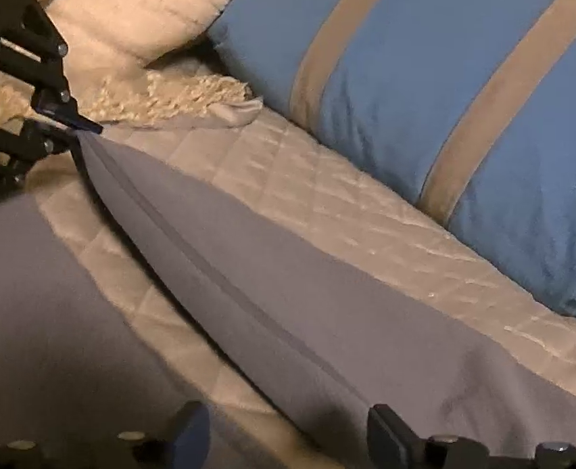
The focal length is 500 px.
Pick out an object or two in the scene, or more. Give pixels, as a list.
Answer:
- grey garment [295,310]

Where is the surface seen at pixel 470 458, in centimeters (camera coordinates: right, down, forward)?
(3.3, 3.9, 7.8)

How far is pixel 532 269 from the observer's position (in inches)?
16.91

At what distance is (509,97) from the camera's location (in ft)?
1.486

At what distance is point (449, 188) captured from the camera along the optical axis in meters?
0.487

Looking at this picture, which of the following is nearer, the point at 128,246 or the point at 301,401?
the point at 301,401

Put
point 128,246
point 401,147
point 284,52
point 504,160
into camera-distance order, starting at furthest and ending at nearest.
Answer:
point 284,52 > point 401,147 > point 504,160 > point 128,246

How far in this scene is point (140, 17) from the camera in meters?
0.566

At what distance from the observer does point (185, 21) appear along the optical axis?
60.9 centimetres

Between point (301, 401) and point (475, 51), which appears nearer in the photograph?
point (301, 401)

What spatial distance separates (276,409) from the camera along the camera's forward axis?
188mm

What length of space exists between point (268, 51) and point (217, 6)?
0.106 meters

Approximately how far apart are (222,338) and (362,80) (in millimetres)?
419

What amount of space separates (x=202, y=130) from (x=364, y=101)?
0.181 m

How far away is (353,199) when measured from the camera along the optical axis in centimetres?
49.0

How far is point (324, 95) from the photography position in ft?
1.897

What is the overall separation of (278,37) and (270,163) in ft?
0.667

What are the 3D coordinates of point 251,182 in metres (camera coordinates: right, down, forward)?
(-0.033, -0.048, 0.455)
